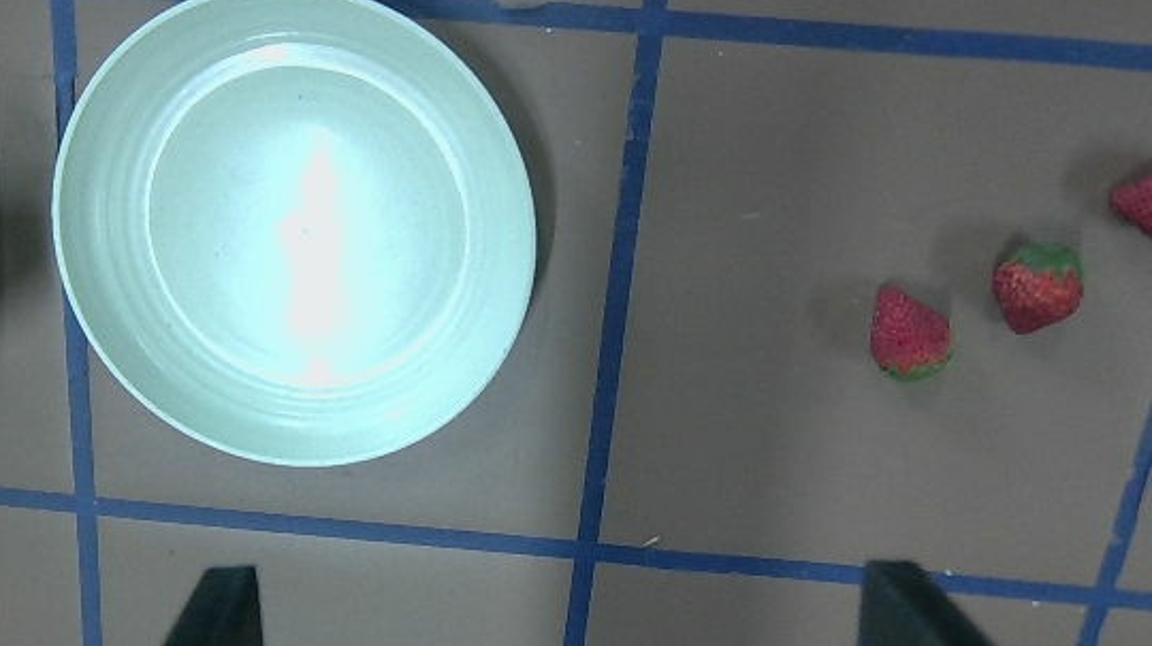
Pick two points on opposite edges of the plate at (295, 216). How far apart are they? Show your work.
Actual size ≈ 19.4 cm
Edge pixels: (54, 224), (534, 224)
Size in pixels = 534 - 54 = 480 px
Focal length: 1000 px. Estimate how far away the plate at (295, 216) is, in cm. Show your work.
Distance from the camera = focal length · actual size / size in pixels = 1000 · 19.4 / 480 = 40.4 cm
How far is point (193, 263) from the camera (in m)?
0.425
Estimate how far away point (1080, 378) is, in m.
0.429
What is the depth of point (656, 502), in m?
0.457
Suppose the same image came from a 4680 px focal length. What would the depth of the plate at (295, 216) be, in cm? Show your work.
Distance from the camera = focal length · actual size / size in pixels = 4680 · 19.4 / 480 = 189.2 cm
